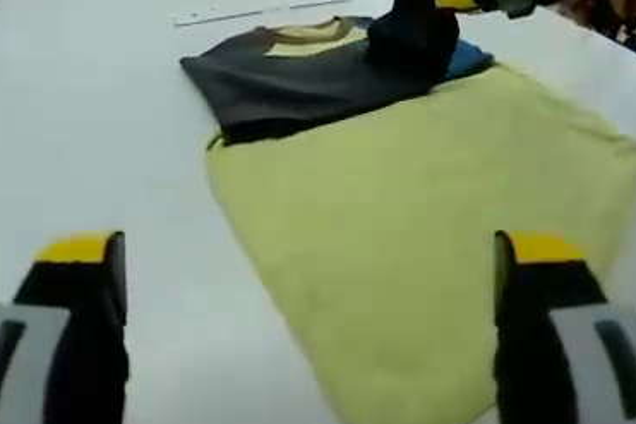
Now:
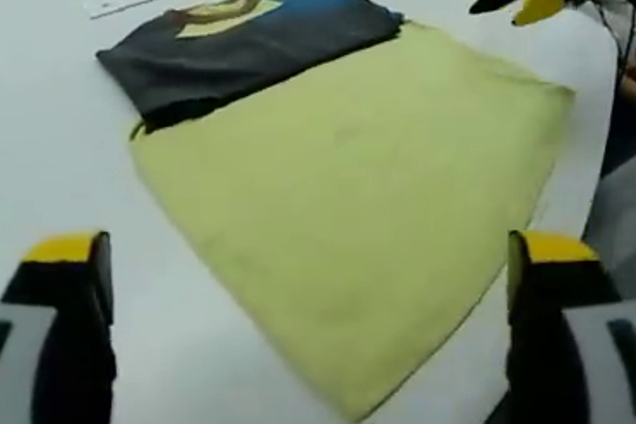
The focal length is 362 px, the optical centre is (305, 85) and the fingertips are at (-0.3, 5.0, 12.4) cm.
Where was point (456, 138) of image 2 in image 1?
[538, 188]
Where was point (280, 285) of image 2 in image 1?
[340, 323]
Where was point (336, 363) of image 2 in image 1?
[379, 412]
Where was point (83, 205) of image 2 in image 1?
[148, 212]
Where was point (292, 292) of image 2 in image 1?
[350, 332]
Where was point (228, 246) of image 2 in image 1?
[295, 276]
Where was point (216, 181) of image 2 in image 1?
[293, 205]
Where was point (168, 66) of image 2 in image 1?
[254, 82]
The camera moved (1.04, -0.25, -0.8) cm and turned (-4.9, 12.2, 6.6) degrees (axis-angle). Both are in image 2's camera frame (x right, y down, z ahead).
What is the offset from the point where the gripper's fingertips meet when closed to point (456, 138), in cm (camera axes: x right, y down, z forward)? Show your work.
In image 1: (538, 188)
Lens distortion: too large to triangulate
Depth ≈ 27.5 cm
Right of the camera ≈ 12.4 cm
Down from the camera ≈ 4.3 cm
Offset = (right, down, depth) - fingertips = (12.4, 4.3, 27.5) - (-0.3, 5.0, 12.4) = (12.7, -0.7, 15.1) cm
Would closing now pinch that exact spot? no
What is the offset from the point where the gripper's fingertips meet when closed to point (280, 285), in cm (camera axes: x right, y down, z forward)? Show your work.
In image 1: (340, 323)
Lens distortion: too large to triangulate
Depth ≈ 17.2 cm
Right of the camera ≈ -1.3 cm
Down from the camera ≈ 10.7 cm
Offset = (right, down, depth) - fingertips = (-1.3, 10.7, 17.2) - (-0.3, 5.0, 12.4) = (-1.0, 5.7, 4.8) cm
Would closing now pinch that exact spot? no
